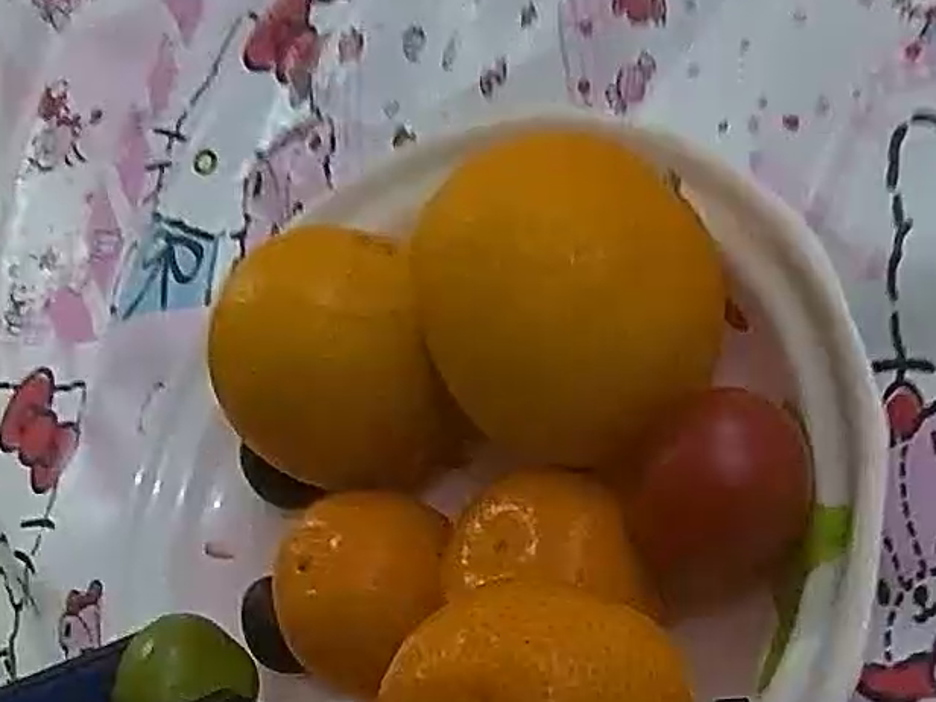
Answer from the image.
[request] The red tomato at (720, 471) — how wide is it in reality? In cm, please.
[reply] 3 cm
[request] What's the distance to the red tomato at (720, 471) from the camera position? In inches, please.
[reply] 6 in
